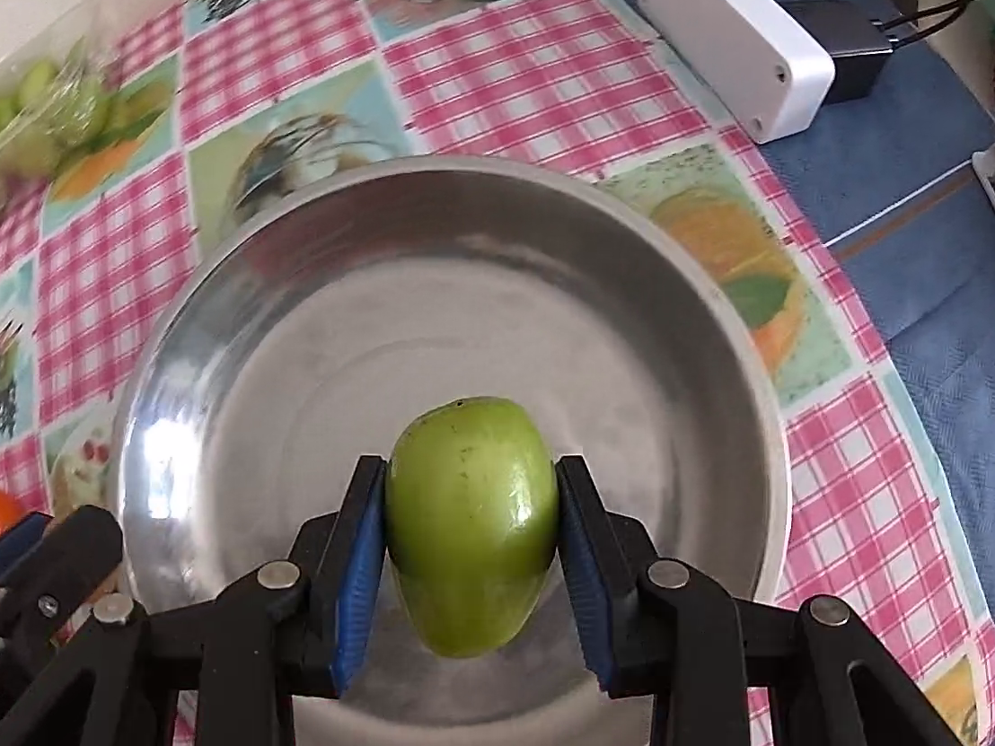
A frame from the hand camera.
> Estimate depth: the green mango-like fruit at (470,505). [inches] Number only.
3.8
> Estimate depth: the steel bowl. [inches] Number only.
8.5
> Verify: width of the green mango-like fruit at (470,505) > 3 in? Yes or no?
No.
